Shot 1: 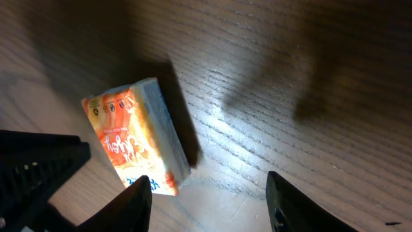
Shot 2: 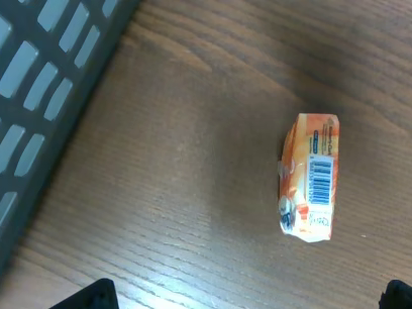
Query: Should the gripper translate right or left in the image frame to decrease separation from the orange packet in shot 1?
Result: left
